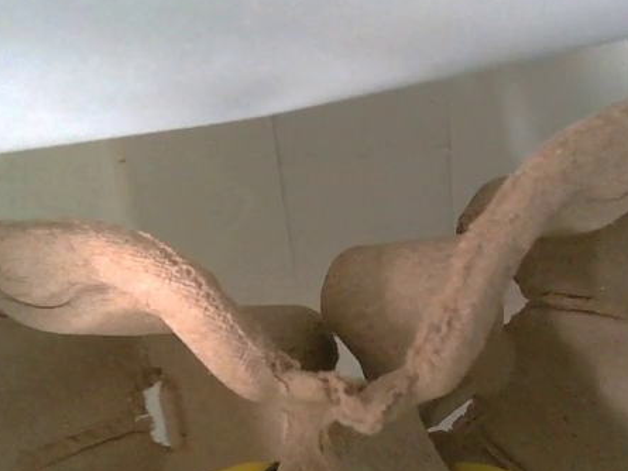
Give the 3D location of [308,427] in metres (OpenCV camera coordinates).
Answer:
(-0.001, 0.024, 0.068)

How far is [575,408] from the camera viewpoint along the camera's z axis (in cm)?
11.4

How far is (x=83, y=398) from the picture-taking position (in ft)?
0.401

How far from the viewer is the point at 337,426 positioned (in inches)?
2.65

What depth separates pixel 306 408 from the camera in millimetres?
68

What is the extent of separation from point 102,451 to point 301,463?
7.6cm

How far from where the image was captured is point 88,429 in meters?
0.123

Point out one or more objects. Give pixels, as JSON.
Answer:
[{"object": "brown pulp tray", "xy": [577, 219]}]

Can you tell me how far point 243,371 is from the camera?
2.77 inches

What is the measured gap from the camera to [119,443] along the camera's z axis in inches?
4.97

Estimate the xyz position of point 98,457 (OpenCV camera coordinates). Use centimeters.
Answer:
(-4.9, 5.0, 12.4)

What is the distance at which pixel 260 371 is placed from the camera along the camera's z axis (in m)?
0.070

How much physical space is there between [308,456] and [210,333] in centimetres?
2.0

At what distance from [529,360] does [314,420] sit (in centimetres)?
7.0
